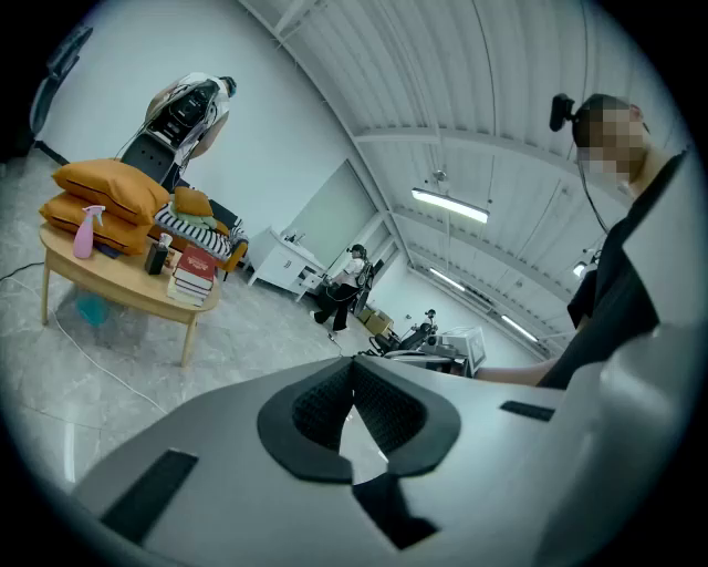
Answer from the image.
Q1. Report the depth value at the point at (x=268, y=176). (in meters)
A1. 1.908 meters

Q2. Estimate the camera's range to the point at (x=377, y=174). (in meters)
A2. 2.817 meters

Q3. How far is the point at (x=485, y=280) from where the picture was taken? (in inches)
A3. 137.3 inches

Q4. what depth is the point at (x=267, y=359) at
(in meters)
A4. 1.249 meters

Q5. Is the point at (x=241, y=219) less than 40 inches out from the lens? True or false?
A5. False

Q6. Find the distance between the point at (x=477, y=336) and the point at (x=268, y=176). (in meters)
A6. 2.611 meters

